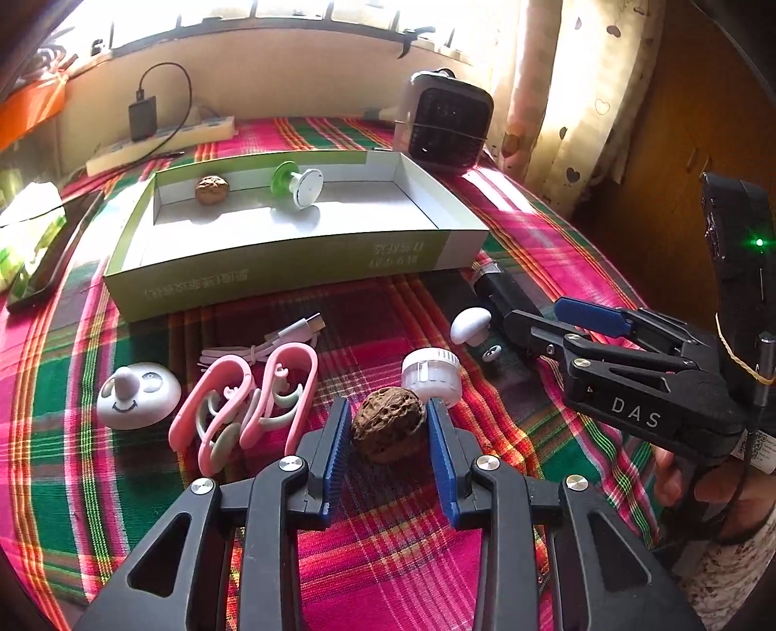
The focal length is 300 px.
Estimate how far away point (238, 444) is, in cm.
10.7
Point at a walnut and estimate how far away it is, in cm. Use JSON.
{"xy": [389, 423], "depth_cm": 10.5}
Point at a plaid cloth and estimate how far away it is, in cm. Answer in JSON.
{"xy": [400, 559], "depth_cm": 9.2}
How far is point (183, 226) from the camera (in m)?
0.182
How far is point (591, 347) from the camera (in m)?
0.107
